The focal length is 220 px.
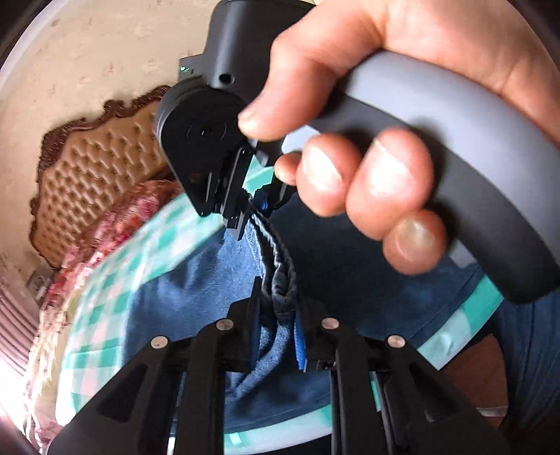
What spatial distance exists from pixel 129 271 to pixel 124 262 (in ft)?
0.284

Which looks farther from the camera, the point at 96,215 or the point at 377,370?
the point at 96,215

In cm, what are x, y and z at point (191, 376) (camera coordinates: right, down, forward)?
(-2.5, 4.2, 4.8)

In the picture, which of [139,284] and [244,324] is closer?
[244,324]

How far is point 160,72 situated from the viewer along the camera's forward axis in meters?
1.031

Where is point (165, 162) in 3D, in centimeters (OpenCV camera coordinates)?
(-80.1, -47.9, 131.1)

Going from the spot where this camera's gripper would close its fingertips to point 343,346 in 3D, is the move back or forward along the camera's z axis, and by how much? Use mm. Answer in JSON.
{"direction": "back", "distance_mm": 68}

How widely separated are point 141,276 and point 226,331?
0.381m

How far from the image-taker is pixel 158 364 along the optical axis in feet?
0.164

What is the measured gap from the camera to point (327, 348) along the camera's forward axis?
0.066 meters

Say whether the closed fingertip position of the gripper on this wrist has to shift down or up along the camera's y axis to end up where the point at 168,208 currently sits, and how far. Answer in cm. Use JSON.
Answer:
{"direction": "up", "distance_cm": 9.8}

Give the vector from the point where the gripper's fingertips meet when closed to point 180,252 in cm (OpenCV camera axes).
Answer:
(-16.8, 0.3, 21.0)

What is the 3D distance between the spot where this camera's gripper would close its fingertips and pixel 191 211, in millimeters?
385

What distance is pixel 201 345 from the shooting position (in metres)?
0.062

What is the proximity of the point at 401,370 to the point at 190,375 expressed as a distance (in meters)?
0.063

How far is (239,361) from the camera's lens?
0.062 meters

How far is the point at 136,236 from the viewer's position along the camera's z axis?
0.553 m

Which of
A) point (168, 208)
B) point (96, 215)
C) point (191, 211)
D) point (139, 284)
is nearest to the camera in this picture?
point (139, 284)

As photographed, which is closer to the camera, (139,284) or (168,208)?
(139,284)

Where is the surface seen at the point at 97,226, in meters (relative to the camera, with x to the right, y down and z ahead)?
(-1.273, -0.029, 1.110)

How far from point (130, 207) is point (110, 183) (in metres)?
0.561

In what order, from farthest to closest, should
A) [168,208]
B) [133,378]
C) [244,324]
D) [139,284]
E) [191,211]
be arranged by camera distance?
1. [168,208]
2. [191,211]
3. [139,284]
4. [244,324]
5. [133,378]

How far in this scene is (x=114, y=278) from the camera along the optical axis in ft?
1.361

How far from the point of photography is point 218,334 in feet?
0.222

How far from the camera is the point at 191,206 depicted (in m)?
0.481

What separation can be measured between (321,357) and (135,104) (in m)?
1.660

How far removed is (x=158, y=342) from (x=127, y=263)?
50.8 centimetres
